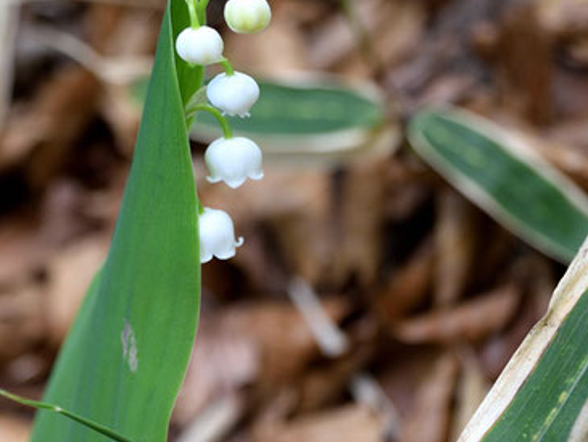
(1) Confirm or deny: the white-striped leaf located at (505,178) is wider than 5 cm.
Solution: nope
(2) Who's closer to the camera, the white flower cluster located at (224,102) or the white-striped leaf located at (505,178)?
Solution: the white flower cluster
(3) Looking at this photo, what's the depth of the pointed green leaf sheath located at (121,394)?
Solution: 34.2 cm
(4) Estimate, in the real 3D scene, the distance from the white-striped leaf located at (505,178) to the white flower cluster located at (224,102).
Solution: 19.7 cm
